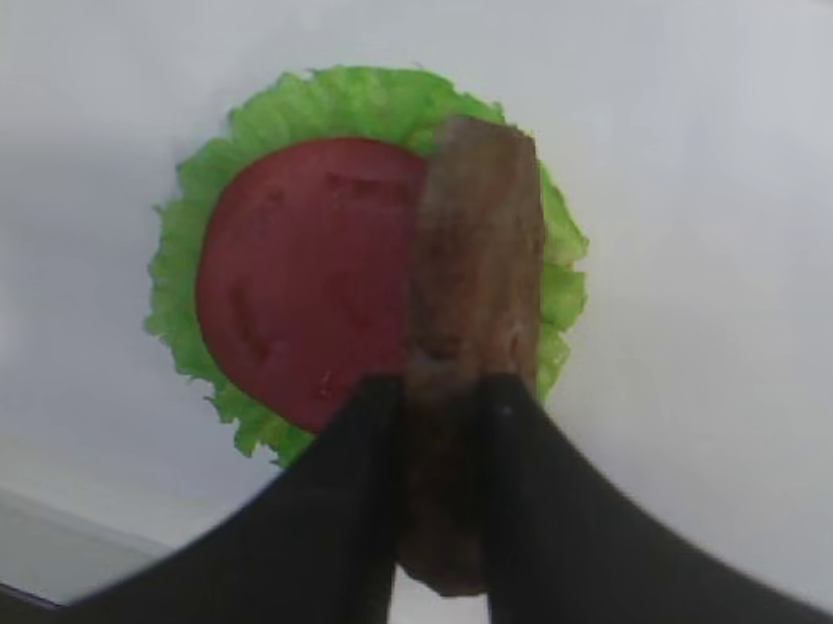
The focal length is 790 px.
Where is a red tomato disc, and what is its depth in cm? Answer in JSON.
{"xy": [303, 286], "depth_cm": 21.8}
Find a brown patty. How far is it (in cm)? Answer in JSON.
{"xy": [474, 299], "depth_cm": 11.6}
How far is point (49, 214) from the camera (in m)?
0.250
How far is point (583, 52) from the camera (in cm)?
21.6
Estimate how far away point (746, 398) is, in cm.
22.6
